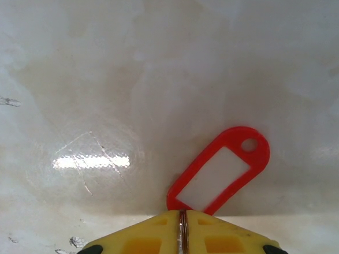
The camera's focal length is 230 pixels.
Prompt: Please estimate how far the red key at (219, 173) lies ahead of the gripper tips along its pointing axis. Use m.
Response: 0.006 metres

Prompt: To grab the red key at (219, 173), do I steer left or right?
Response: right

